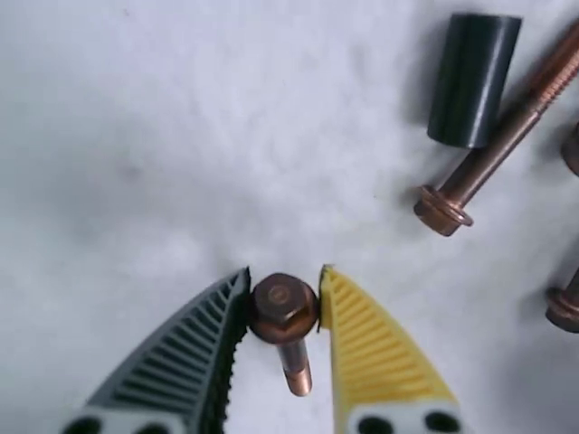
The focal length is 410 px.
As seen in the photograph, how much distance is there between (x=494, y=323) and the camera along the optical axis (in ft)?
0.571

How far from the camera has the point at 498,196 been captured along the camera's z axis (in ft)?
0.472

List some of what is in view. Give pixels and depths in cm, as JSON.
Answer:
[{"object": "copper bolt", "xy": [282, 310], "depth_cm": 11.0}]

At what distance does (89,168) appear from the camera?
0.453ft

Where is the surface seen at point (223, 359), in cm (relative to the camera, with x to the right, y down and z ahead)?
(-1.5, 3.3, 9.3)

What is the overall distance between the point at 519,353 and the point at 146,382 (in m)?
0.167

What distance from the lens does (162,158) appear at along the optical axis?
0.447ft

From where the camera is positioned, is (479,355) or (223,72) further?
(479,355)

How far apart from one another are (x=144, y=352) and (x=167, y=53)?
8.3 cm

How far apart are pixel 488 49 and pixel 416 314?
0.351ft

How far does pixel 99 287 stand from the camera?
164 millimetres

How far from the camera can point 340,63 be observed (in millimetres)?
121

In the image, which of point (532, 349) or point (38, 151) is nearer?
point (38, 151)

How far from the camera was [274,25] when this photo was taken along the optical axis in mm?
116

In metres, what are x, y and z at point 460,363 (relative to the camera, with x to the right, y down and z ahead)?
(0.077, 0.067, 0.186)

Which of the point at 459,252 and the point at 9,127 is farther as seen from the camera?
the point at 459,252

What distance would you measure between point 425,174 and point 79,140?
4.54 inches

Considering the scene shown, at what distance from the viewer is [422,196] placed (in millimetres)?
135
